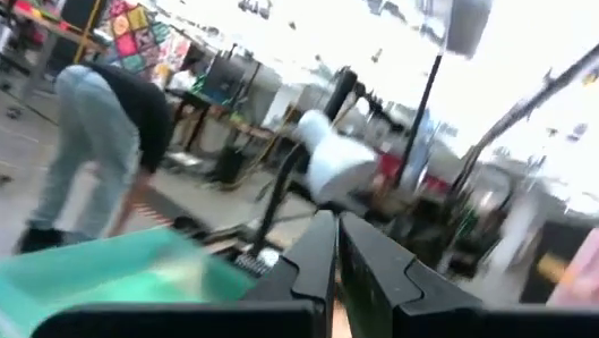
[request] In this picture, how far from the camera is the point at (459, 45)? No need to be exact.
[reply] I'd estimate 418 cm.
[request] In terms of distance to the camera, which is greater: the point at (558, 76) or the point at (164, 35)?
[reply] The farther one is the point at (164, 35).
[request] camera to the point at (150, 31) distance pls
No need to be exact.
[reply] About 570 cm.
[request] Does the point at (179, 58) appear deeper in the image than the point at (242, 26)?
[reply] Yes.
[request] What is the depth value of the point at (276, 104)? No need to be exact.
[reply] It's about 522 cm away.
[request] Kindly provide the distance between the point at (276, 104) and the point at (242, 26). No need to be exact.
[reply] 121 cm or so.
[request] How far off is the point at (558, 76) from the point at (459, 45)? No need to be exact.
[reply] That's roughly 107 cm.
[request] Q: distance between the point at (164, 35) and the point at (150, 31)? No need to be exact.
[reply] Around 22 cm.
